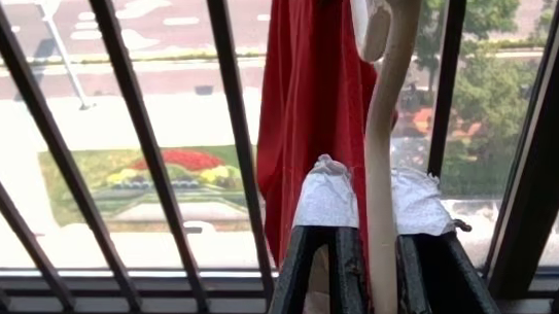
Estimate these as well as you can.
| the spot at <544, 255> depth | 106.2cm |
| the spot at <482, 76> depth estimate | 83.6cm |
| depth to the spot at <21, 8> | 82.5cm |
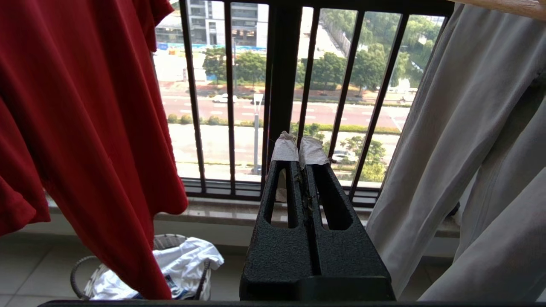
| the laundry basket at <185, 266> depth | 87.5cm |
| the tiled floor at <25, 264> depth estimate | 122.8cm |
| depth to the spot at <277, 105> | 96.6cm |
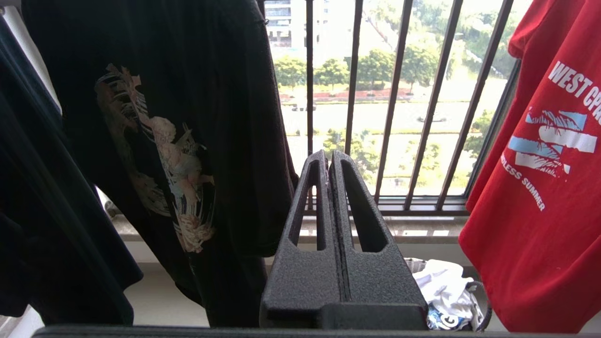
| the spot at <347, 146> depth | 114.8cm |
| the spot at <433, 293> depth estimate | 92.2cm |
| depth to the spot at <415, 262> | 102.5cm |
